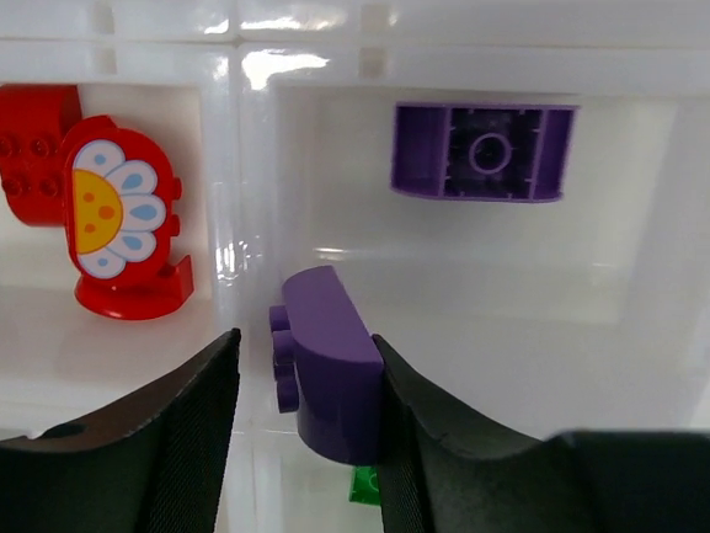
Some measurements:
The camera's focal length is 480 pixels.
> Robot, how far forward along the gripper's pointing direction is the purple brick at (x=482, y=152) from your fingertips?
5.4 cm
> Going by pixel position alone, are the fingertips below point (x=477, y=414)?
no
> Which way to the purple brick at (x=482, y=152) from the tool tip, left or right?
right
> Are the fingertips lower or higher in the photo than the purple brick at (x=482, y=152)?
lower
